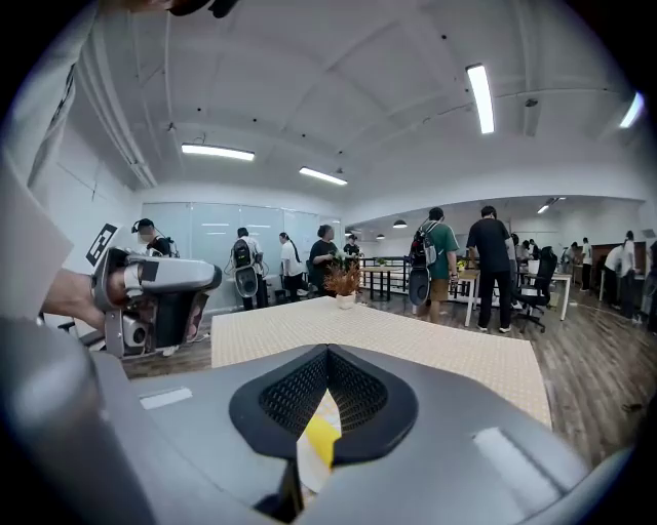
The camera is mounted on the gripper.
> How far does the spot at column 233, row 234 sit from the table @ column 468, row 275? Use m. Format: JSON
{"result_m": 4.30}
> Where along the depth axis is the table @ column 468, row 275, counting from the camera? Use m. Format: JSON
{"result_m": 1.79}
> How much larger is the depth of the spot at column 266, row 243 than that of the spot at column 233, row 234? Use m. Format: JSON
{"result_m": 0.48}
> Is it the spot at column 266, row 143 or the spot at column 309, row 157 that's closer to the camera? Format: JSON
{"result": "spot at column 266, row 143"}
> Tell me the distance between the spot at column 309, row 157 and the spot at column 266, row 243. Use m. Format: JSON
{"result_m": 2.29}
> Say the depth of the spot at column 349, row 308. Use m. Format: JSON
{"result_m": 0.88}
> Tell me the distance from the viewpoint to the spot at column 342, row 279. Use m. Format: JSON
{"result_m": 0.85}
